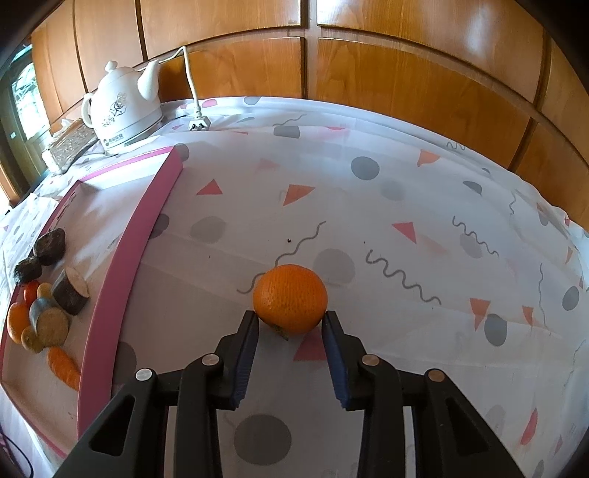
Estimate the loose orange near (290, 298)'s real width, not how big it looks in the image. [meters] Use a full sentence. A grasp on the loose orange near (290, 298) requires a jaw opening of about 0.038 m.
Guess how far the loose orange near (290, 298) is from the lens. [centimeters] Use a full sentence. The loose orange near (290, 298) is at a depth of 10.6 cm.
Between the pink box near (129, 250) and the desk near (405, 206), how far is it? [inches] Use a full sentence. The distance separating the desk near (405, 206) and the pink box near (129, 250) is roughly 9.4 in.
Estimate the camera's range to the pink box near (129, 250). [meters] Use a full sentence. In camera coordinates, the pink box near (129, 250) has a depth of 0.133 m.
